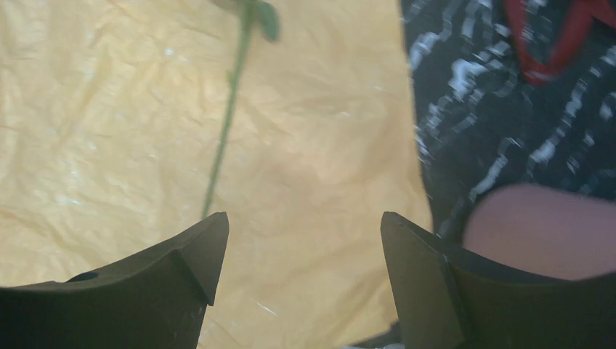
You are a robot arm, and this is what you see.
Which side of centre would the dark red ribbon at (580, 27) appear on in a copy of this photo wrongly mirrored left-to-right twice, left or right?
right
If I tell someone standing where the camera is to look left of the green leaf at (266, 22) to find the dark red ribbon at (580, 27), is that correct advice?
no
